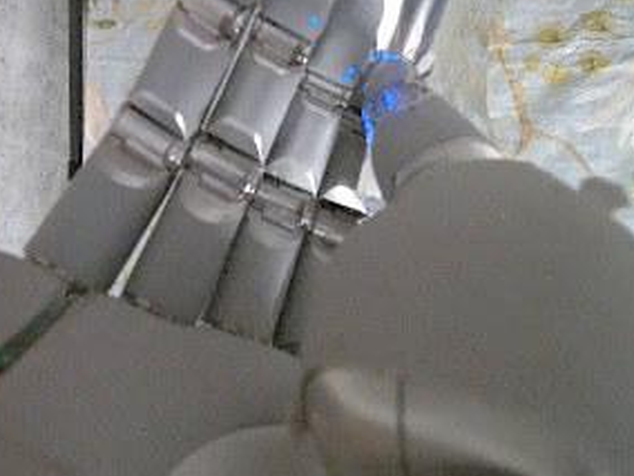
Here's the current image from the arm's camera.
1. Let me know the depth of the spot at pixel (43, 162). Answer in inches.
30.3
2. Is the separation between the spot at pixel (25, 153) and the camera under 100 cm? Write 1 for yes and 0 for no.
1
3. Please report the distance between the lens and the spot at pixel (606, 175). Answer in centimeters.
55.5
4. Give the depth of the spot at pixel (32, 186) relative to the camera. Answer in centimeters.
74.8
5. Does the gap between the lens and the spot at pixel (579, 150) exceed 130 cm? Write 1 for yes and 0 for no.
0
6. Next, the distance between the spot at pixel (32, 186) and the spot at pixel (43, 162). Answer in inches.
1.8
